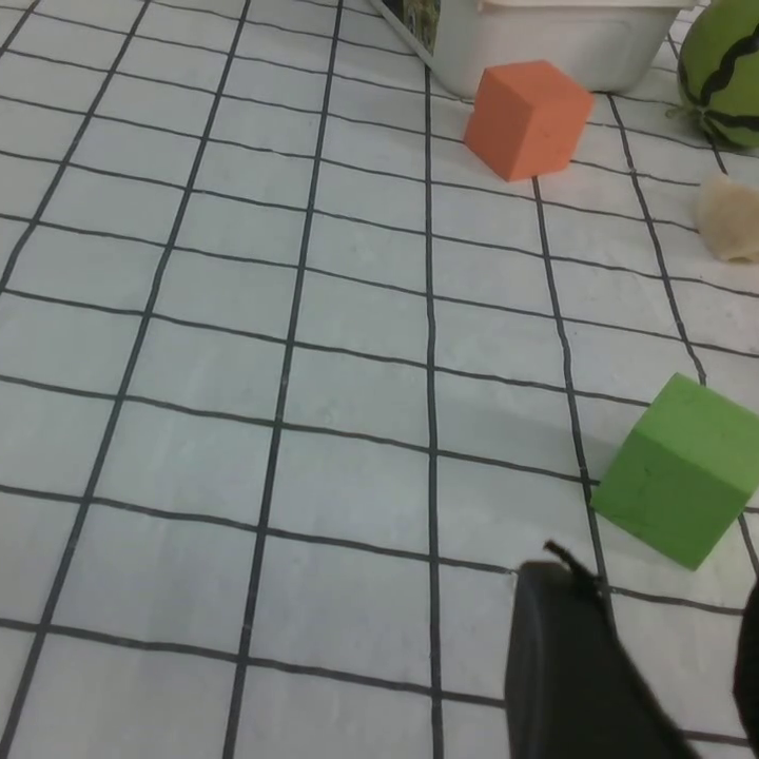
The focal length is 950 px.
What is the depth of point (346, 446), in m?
0.281
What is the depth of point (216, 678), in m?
0.223
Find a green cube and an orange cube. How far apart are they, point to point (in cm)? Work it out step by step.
Green cube: pixel (699, 449), depth ≈ 25.6 cm
Orange cube: pixel (530, 106), depth ≈ 37.8 cm
Difference in the image plane ≈ 12.9 cm
Depth difference = 37.8 − 25.6 = 12.2 cm
Distance = √(difference in the image plane² + depth difference²) = √(12.9² + 12.2²) = 17.8 cm
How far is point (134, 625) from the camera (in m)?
0.229
